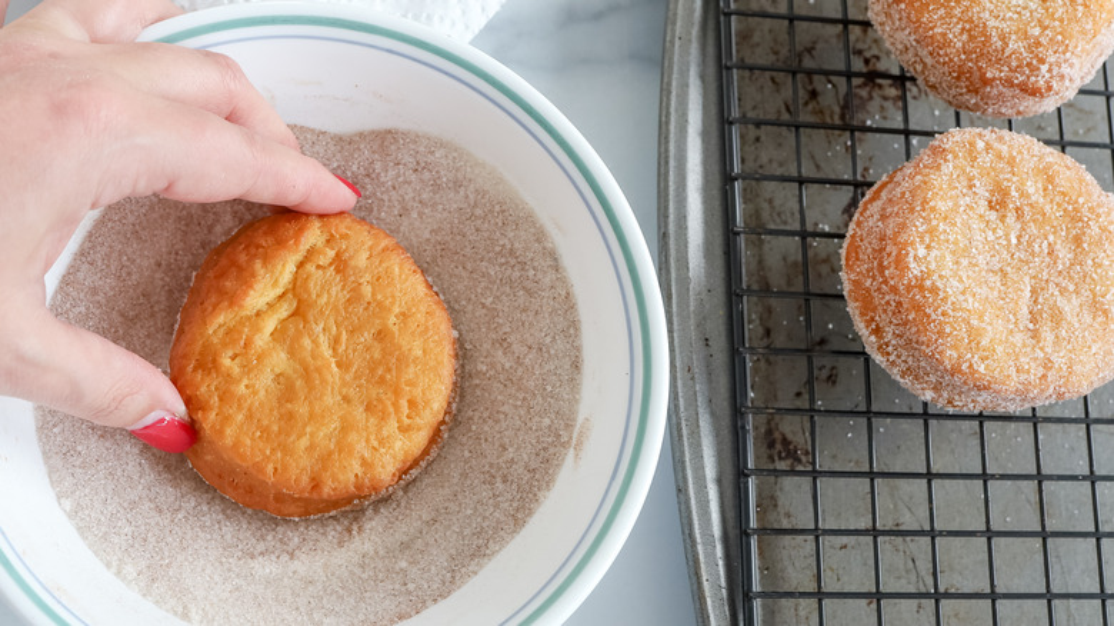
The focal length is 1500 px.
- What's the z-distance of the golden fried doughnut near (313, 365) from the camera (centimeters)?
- 36.6 centimeters
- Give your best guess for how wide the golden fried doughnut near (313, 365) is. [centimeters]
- 6.9 centimeters
